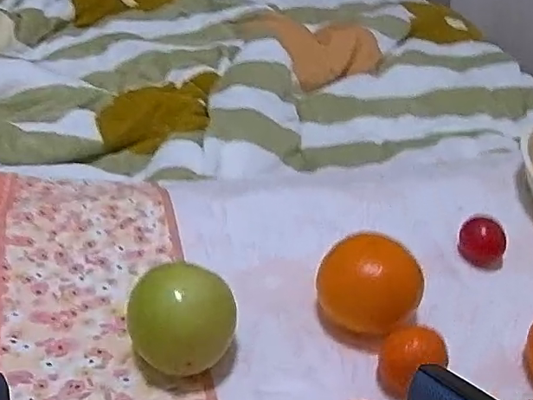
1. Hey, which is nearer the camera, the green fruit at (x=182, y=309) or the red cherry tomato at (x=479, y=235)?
the green fruit
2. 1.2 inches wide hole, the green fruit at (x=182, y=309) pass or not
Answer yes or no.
no
